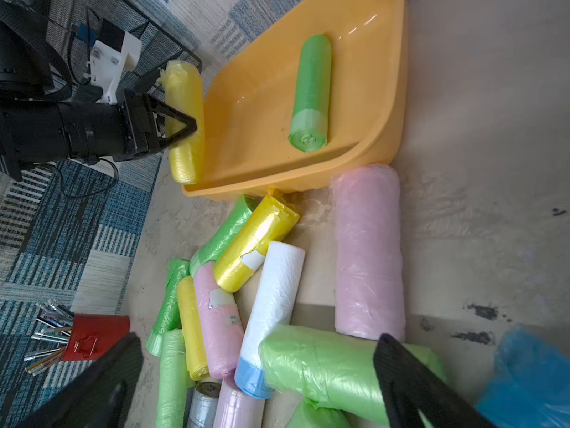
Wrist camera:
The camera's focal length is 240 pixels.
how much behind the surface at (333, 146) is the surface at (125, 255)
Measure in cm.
approximately 39.1 centimetres

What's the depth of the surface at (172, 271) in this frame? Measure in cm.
approximately 39.9 centimetres

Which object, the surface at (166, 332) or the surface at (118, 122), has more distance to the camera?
the surface at (166, 332)

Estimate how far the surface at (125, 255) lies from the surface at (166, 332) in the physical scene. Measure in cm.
approximately 47.6 centimetres

